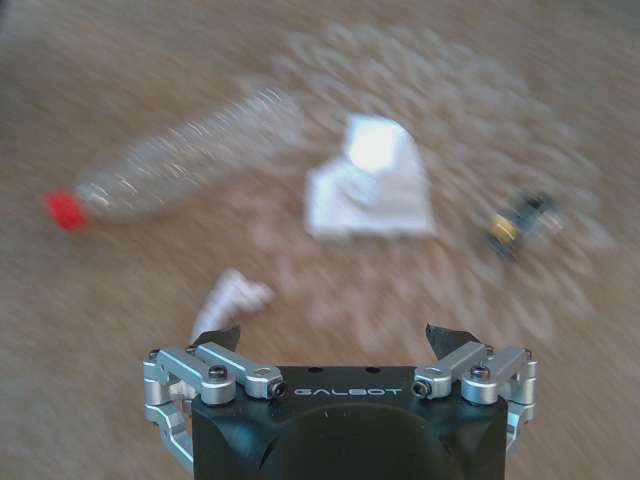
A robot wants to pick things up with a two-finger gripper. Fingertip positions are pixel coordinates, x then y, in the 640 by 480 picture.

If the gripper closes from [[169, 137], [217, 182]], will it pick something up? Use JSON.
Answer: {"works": true}

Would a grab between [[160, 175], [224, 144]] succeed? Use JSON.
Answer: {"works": false, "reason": "too_narrow"}

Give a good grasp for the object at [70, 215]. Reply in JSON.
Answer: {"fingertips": [[163, 135], [210, 191]]}

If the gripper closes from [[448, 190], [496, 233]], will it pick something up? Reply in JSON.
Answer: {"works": false, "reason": "finger_hits_object"}

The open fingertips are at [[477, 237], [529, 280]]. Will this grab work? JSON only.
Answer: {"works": false, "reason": "misses"}

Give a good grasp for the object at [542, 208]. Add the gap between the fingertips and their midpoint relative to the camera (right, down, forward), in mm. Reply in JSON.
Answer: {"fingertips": [[499, 204], [537, 246]], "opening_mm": 57, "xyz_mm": [213, -19, 408]}

